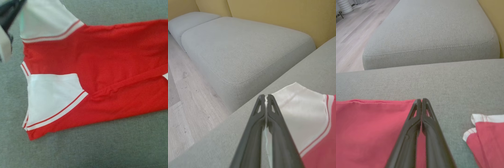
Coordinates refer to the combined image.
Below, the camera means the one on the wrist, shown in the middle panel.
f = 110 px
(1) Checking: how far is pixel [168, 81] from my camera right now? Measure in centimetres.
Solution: The estimated depth of pixel [168, 81] from the camera is 124.5 centimetres.
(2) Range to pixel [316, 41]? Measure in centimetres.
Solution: In camera coordinates, pixel [316, 41] has a depth of 64.5 centimetres.
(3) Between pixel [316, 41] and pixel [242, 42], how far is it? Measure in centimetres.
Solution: Taking depth into account, pixel [242, 42] and pixel [316, 41] are 42.9 centimetres apart.
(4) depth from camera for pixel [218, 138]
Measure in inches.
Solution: In this image, the depth of pixel [218, 138] is roughly 10.6 inches.
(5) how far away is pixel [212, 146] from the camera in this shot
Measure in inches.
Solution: Pixel [212, 146] is at a depth of 10.0 inches.
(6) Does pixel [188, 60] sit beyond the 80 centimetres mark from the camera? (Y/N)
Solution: Y.
